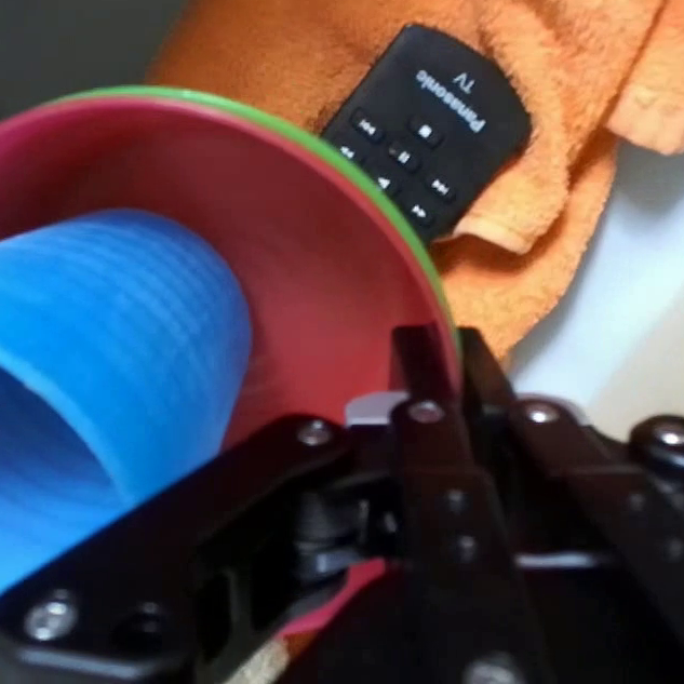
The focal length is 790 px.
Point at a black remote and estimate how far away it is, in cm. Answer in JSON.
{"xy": [429, 123], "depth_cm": 23.8}
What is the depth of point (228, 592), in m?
0.10
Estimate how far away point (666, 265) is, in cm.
27.8
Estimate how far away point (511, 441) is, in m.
0.12
